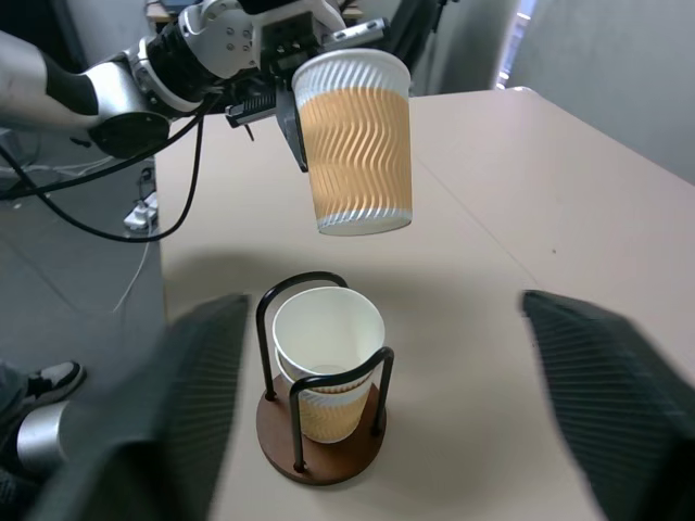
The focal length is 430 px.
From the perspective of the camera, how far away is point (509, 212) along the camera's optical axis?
56.8cm

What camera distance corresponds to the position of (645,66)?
0.888m

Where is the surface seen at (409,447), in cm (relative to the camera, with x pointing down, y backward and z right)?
(14.1, -32.9, 5.3)

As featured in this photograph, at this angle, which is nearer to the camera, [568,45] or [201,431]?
[201,431]

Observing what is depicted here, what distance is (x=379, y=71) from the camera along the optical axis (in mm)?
232

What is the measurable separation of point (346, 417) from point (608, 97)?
1029 mm

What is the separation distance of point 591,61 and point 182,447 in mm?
1230

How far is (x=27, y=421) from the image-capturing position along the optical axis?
17.84 inches

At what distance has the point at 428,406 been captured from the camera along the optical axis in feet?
1.168

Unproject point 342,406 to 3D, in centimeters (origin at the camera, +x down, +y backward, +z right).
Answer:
(9.3, -27.8, 0.1)

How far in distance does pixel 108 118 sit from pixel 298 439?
0.294 metres

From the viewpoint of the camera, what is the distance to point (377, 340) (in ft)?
0.888

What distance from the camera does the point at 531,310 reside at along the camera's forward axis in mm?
103

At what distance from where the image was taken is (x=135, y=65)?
35.0 cm

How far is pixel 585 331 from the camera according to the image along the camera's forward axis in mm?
80

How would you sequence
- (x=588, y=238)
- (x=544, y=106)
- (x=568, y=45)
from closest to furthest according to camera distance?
(x=588, y=238)
(x=544, y=106)
(x=568, y=45)

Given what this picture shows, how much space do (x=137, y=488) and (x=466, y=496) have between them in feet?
0.988

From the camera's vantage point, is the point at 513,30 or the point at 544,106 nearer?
the point at 544,106

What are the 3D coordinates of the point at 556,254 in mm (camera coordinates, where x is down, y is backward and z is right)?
(-9, -507, 254)

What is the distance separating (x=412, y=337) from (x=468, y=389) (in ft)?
0.226

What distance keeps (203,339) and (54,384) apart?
1.652 m

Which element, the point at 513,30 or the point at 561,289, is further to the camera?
the point at 513,30

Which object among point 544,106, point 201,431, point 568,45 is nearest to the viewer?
point 201,431
